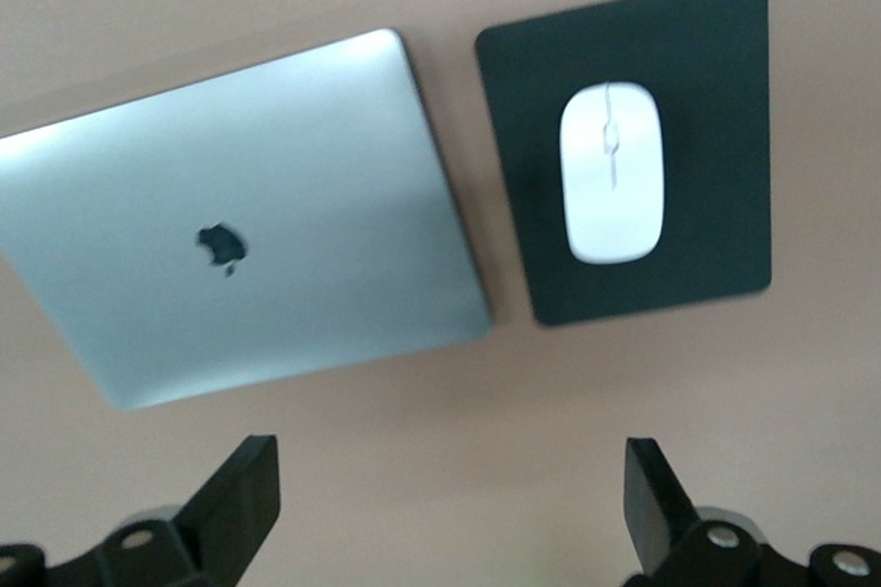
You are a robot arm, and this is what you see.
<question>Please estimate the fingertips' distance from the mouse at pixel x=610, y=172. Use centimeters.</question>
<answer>22.4cm</answer>
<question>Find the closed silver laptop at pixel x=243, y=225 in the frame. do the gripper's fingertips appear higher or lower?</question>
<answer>lower</answer>
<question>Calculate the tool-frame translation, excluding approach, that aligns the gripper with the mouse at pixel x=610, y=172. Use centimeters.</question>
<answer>8.1cm to the right, 8.0cm up</answer>
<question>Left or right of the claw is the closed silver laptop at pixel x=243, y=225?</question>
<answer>left</answer>
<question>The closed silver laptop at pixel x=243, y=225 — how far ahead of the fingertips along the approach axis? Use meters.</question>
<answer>0.212m</answer>
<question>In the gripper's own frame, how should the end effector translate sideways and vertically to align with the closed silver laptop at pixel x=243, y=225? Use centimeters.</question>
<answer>14.6cm to the left, 4.7cm up</answer>
